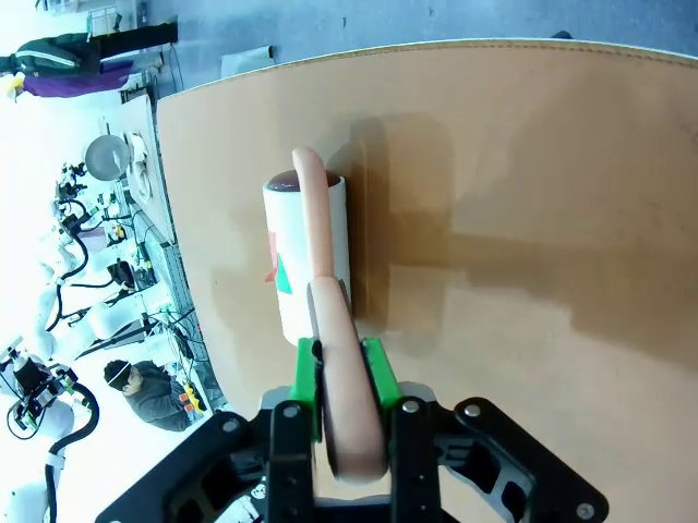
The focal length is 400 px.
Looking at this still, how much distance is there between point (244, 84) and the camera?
0.287m

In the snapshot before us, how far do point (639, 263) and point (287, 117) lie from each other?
225 millimetres

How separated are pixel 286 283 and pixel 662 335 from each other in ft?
0.586

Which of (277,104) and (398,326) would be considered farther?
(277,104)

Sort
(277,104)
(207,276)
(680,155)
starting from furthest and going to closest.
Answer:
(207,276), (277,104), (680,155)

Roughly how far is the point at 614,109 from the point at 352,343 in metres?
0.127

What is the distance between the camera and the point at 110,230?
329.0 centimetres

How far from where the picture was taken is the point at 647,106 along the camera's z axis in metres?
0.090

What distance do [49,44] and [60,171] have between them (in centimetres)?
185.7

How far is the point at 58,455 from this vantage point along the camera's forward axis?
24.66 inches

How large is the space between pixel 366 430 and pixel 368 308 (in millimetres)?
137

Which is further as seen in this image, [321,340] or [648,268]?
[321,340]

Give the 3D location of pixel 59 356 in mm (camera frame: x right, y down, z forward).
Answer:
(-1284, 386, 1391)

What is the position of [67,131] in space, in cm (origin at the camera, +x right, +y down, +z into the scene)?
(-334.3, -163.2, 363.5)

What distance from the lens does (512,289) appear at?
0.158 meters

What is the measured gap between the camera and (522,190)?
140 mm

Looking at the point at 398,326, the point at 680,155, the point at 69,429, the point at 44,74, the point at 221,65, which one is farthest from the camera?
the point at 44,74

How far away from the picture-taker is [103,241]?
3.289 metres

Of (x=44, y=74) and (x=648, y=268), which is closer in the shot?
(x=648, y=268)

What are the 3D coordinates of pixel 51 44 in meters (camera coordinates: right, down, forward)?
(-2.527, -1.910, 2.254)

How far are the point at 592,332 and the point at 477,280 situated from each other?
0.190ft

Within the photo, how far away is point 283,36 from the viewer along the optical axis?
63.94 inches

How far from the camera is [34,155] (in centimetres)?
341.7
